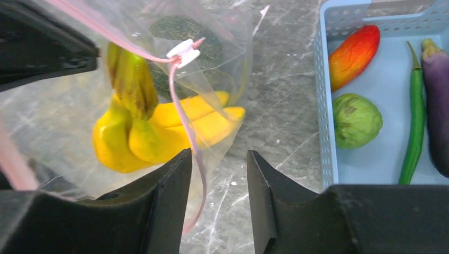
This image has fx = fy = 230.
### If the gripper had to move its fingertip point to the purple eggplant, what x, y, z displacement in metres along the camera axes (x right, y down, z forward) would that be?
(0.289, -0.052, 0.159)

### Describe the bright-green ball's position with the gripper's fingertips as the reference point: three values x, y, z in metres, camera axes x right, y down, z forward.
(0.162, -0.026, 0.130)

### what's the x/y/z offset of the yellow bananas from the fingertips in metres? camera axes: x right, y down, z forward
(-0.060, -0.012, 0.069)

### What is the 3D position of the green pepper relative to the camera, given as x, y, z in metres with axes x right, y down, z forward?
(0.265, 0.003, 0.325)

